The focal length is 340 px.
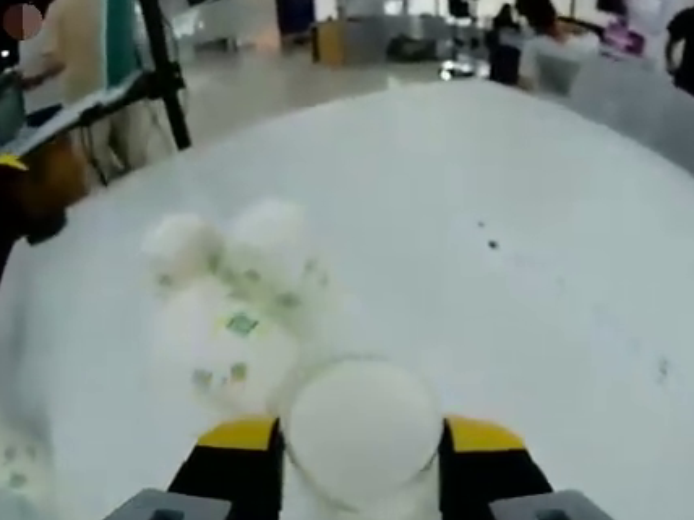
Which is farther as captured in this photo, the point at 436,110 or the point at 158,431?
the point at 436,110

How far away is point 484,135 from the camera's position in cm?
51.0

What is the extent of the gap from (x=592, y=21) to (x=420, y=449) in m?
5.536

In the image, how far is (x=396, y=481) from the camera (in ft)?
0.263

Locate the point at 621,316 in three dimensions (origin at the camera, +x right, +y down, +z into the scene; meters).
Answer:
(0.235, 0.047, 0.223)

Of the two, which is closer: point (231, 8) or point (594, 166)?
point (594, 166)

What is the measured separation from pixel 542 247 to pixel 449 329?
143mm

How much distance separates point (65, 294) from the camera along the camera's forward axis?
29.6cm

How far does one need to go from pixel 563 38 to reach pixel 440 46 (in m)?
3.859

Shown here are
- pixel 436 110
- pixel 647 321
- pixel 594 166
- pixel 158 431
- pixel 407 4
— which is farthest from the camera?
pixel 407 4

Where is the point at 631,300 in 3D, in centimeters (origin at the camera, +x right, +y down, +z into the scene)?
(25.9, 3.6, 23.4)

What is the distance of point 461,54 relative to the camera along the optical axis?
4.189 meters

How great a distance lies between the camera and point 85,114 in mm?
406

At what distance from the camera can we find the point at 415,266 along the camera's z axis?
11.39 inches

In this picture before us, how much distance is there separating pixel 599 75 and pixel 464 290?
0.776 meters

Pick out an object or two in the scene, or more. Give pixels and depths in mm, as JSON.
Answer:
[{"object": "white paper cup", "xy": [362, 430], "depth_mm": 93}, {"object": "round white table", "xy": [584, 263], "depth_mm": 274}]

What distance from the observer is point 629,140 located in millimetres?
546

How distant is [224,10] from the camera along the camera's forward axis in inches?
171.86
